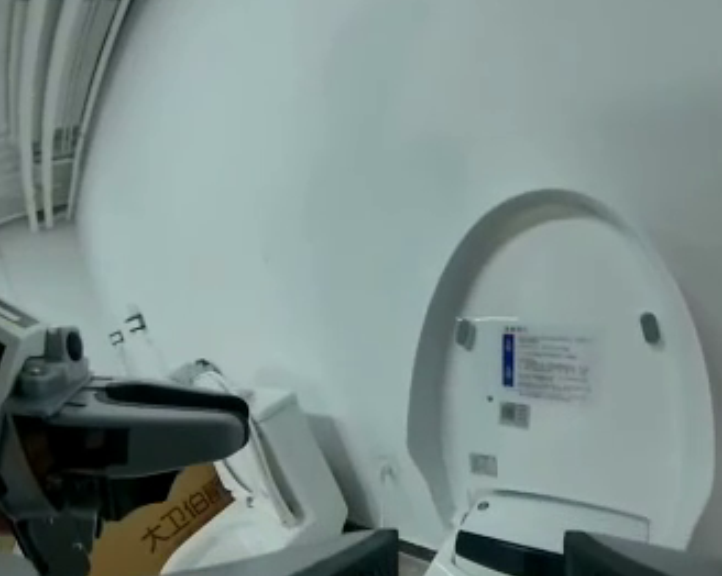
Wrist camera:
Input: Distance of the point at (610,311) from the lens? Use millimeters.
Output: Approximately 329 mm.
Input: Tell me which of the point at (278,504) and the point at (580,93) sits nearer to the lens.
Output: It's the point at (580,93).
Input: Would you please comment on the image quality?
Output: The image is rather soft and slightly blurry, with a cool, bluish-green tint.
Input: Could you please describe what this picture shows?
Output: A robot's dark gripper parts are in view near two white toilets by a pale wall, one with its lid raised, with a cardboard box at the lower left.
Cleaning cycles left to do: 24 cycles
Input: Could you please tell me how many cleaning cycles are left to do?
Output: 24 cycles
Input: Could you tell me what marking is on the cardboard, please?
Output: It has large, dark Chinese characters printed on it.
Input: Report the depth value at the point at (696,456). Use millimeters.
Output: Roughly 203 mm.
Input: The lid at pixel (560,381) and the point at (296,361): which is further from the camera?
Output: The more distant is the point at (296,361).
